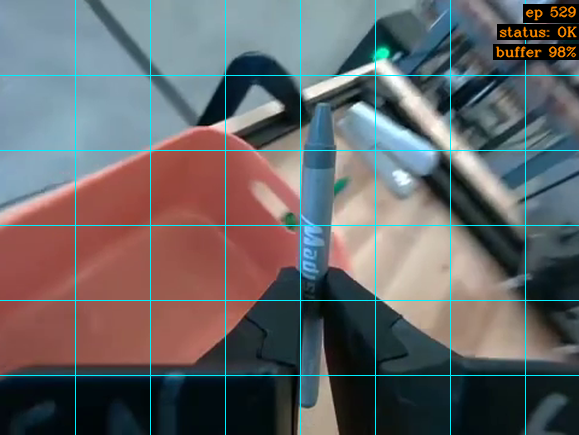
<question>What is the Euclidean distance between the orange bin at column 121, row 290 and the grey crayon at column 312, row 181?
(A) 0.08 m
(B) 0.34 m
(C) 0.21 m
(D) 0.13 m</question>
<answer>C</answer>
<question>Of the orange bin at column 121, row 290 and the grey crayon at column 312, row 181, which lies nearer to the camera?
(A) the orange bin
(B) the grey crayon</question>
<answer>B</answer>
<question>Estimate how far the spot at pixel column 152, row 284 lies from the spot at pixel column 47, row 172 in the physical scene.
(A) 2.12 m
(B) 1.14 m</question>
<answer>B</answer>
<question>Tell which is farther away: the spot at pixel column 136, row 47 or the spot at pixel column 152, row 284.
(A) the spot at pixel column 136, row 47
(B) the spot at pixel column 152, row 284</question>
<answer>A</answer>
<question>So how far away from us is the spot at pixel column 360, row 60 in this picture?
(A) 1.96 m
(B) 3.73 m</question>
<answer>A</answer>
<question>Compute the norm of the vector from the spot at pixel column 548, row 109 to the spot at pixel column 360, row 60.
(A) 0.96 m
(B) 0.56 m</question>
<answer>A</answer>
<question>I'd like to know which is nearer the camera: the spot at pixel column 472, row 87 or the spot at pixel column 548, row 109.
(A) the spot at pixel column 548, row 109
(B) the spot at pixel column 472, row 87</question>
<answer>A</answer>
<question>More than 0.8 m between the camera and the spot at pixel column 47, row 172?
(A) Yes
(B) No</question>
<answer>A</answer>
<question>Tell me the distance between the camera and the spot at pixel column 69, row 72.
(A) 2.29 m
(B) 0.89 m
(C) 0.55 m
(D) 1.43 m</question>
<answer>D</answer>
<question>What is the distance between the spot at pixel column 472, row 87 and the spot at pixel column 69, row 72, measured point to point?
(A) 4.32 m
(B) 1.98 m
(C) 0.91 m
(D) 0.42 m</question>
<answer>B</answer>
